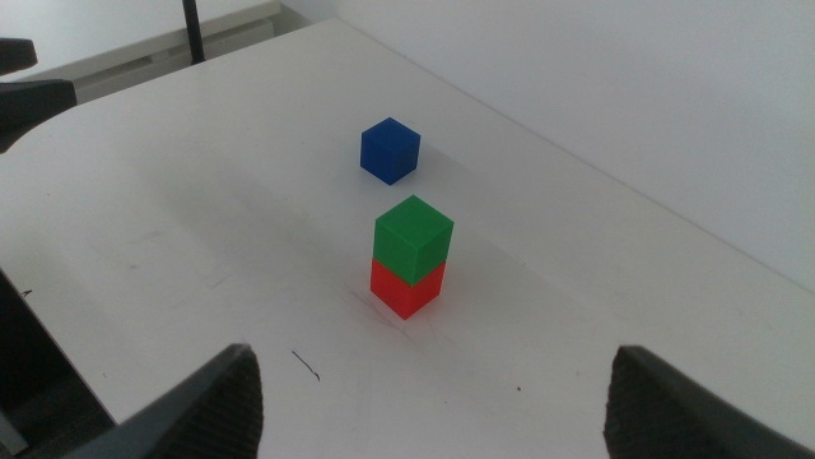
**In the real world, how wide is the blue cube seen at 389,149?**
7.7 cm

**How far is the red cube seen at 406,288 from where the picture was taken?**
53.2 cm

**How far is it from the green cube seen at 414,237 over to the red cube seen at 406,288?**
6.0 cm

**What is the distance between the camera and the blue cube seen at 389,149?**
65.1 cm

